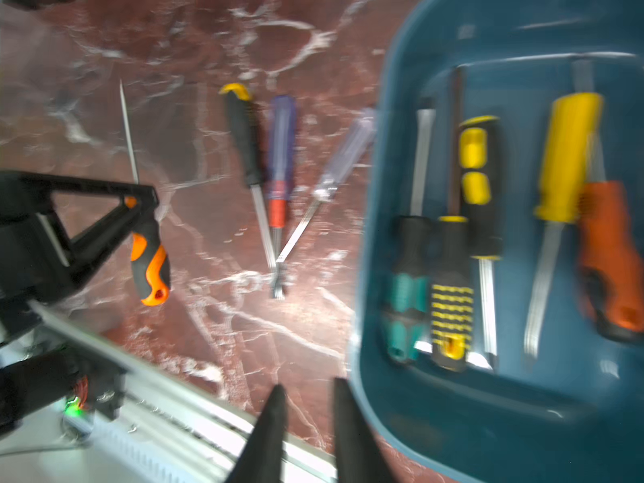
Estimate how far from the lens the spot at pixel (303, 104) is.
23.5 centimetres.
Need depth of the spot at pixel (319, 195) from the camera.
22.3 centimetres.
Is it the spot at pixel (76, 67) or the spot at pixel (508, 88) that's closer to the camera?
The spot at pixel (508, 88).
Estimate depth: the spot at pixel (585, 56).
16.9 centimetres.
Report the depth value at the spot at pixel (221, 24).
25.7 centimetres.
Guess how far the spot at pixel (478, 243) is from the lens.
18.2 centimetres.
